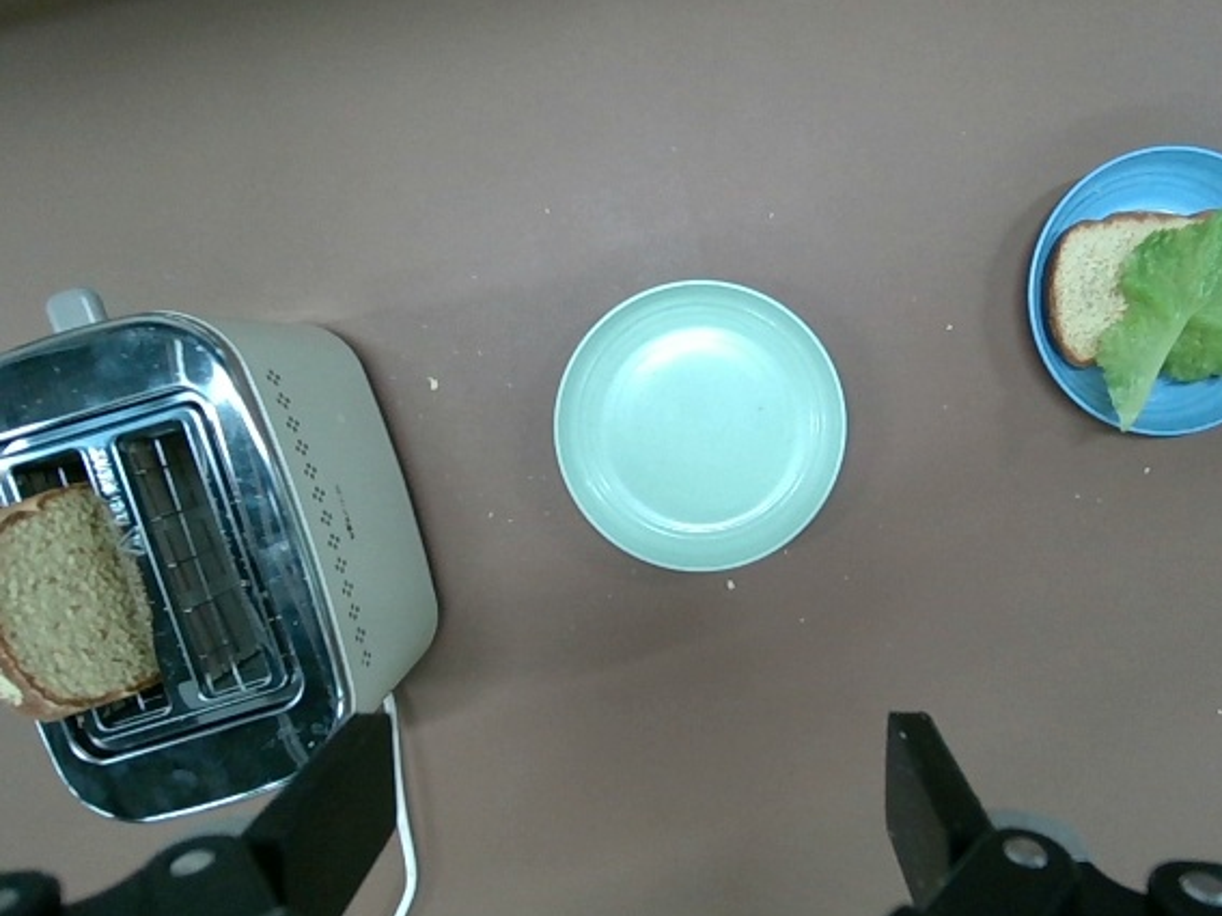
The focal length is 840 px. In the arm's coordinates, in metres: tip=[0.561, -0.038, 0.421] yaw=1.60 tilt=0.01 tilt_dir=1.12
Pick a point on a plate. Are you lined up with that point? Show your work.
Plate: pixel (701, 417)
Going straight down, the gripper lands at: (678, 448)
Error right in the picture ~ 0.017 m
Error up in the picture ~ 0.022 m
Picture right, in the arm's axes = (cos(yaw), sin(yaw)) = (cos(1.60), sin(1.60)) = (-0.029, 1.000)
Picture up, in the arm's axes = (-sin(yaw), cos(yaw)) = (-1.000, -0.029)
Move = error right * picture right + error up * picture up = 0.017 * (-0.029, 1.000) + 0.022 * (-1.000, -0.029) = (-0.022, 0.016) m
Goal = tip + move = (0.561, -0.038) + (-0.022, 0.016) = (0.539, -0.022) m
Distance to move = sqrt((-0.022)**2 + 0.016**2) = 0.027 m
Lined up (within 0.02 m)? 0.027 >= 0.02, so no
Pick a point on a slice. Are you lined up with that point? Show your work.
Slice: pixel (74, 600)
Going straight down, the gripper lands at: (678, 448)
Error right in the picture ~ -0.288 m
Error up in the picture ~ -0.043 m
Picture right, in the arm's axes = (cos(yaw), sin(yaw)) = (cos(1.60), sin(1.60)) = (-0.029, 1.000)
Picture up, in the arm's axes = (-sin(yaw), cos(yaw)) = (-1.000, -0.029)
Move = error right * picture right + error up * picture up = -0.288 * (-0.029, 1.000) + (-0.043) * (-1.000, -0.029) = (0.051, -0.287) m
Goal = tip + move = (0.561, -0.038) + (0.051, -0.287) = (0.612, -0.325) m
Distance to move = sqrt(0.051**2 + (-0.287)**2) = 0.291 m
Lined up (within 0.02 m)? 0.291 >= 0.02, so no
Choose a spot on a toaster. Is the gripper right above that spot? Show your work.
Toaster: pixel (231, 442)
Going straight down, the gripper lands at: (678, 448)
Error right in the picture ~ -0.215 m
Error up in the picture ~ 0.031 m
Picture right, in the arm's axes = (cos(yaw), sin(yaw)) = (cos(1.60), sin(1.60)) = (-0.029, 1.000)
Picture up, in the arm's axes = (-sin(yaw), cos(yaw)) = (-1.000, -0.029)
Move = error right * picture right + error up * picture up = -0.215 * (-0.029, 1.000) + 0.031 * (-1.000, -0.029) = (-0.025, -0.216) m
Goal = tip + move = (0.561, -0.038) + (-0.025, -0.216) = (0.536, -0.254) m
Distance to move = sqrt((-0.025)**2 + (-0.216)**2) = 0.217 m
Lined up (within 0.02 m)? 0.217 >= 0.02, so no
